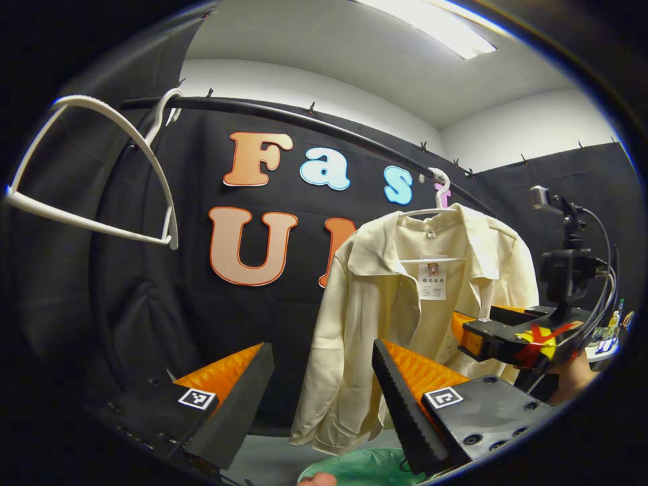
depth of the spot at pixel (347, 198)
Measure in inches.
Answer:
Estimated at 36.4 in.
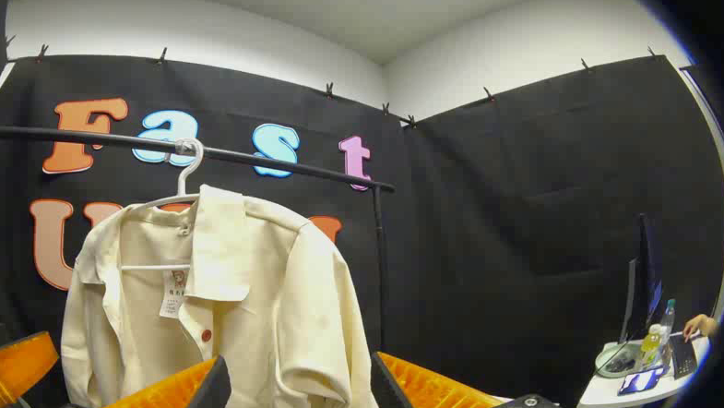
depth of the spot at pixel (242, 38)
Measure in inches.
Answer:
Estimated at 73.3 in.
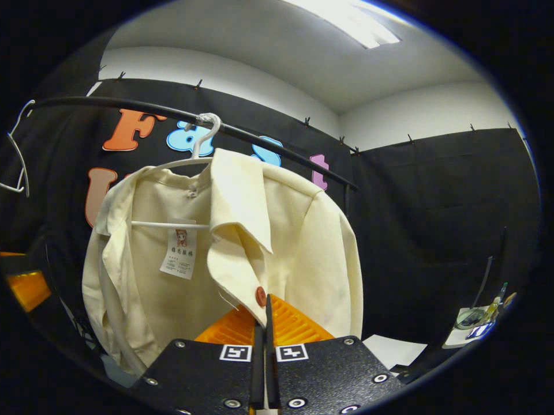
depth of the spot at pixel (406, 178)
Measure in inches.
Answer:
Estimated at 44.5 in.
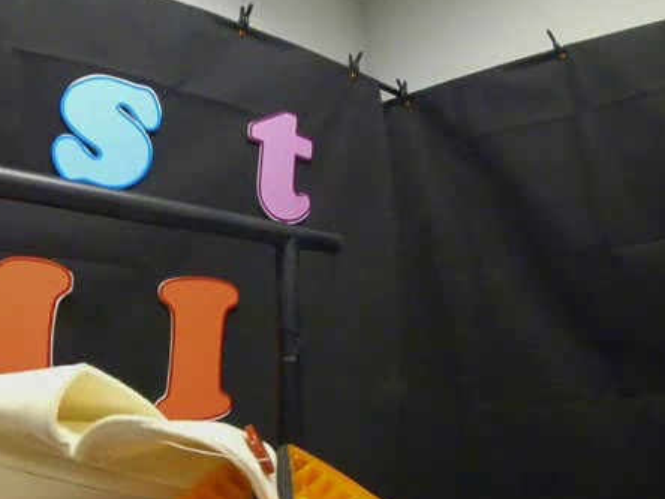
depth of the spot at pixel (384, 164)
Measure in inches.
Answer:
Estimated at 56.1 in.
